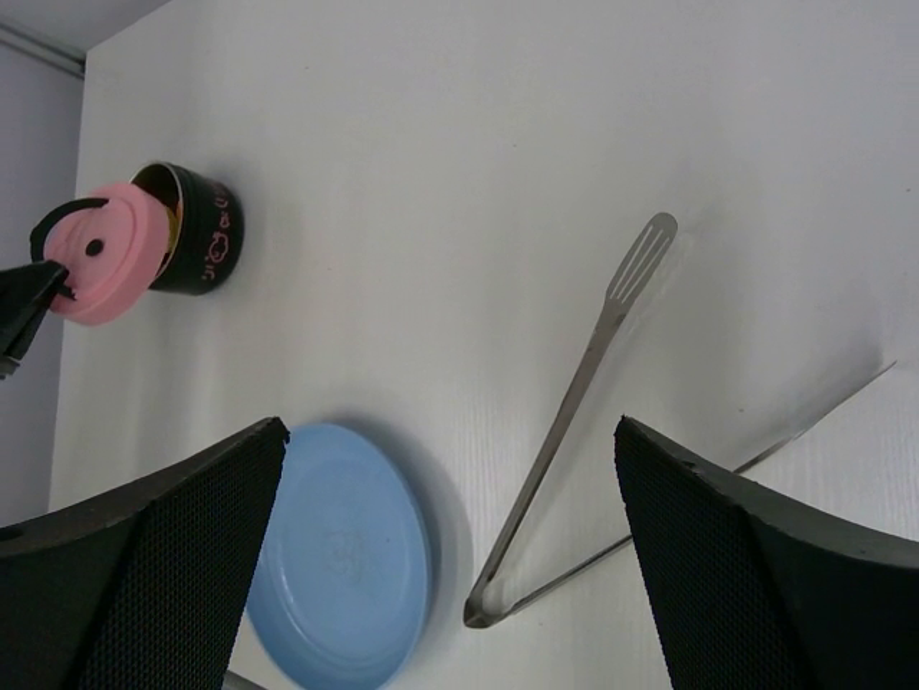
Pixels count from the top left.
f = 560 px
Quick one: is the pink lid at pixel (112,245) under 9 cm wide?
no
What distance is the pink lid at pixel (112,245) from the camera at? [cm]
44 cm or so.
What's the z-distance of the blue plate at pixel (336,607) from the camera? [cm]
43 cm.
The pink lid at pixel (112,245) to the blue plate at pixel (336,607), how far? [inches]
Around 13 in.
